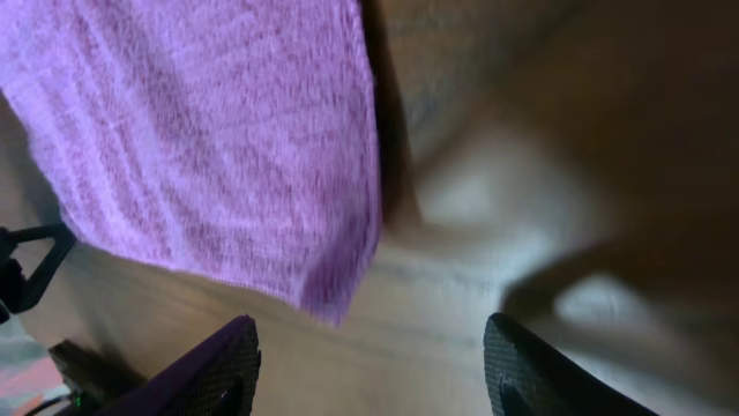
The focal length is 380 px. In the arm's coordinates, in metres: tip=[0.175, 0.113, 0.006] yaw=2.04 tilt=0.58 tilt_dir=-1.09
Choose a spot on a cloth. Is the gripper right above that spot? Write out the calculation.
Cloth: at (191, 102)
Going straight down, the gripper lands at: (400, 304)
Offset right in the picture: about -0.085 m
Offset up in the picture: about 0.049 m
Picture right, in the arm's axes = (cos(yaw), sin(yaw)) = (cos(2.04), sin(2.04)) = (-0.452, 0.892)
Picture up, in the arm's axes = (-sin(yaw), cos(yaw)) = (-0.892, -0.452)
Move = offset right * picture right + offset up * picture up = -0.085 * (-0.452, 0.892) + 0.049 * (-0.892, -0.452) = (-0.005, -0.098) m
Goal = tip + move = (0.175, 0.113) + (-0.005, -0.098) = (0.170, 0.015) m
Distance to move = sqrt((-0.005)^2 + (-0.098)^2) = 0.098 m
Lined up (within 0.02 m)? 0.098 >= 0.02, so no
